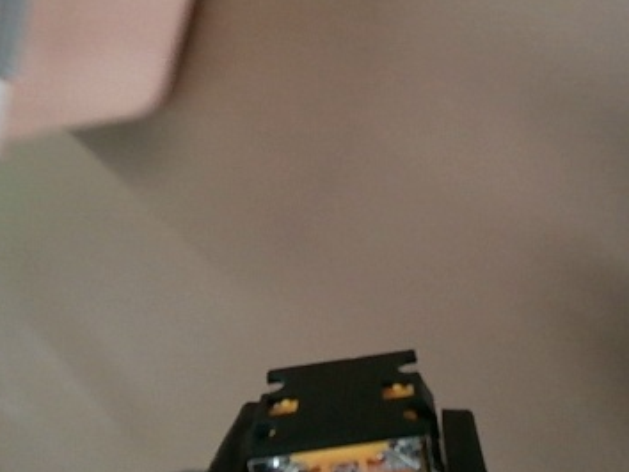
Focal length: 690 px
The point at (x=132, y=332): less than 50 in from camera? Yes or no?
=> yes
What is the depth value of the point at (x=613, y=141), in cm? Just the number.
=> 30.7
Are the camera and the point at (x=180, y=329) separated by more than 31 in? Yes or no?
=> no
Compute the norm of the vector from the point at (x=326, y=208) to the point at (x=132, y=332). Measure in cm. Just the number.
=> 23.9
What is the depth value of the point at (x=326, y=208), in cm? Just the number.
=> 42.8
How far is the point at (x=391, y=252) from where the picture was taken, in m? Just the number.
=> 0.403
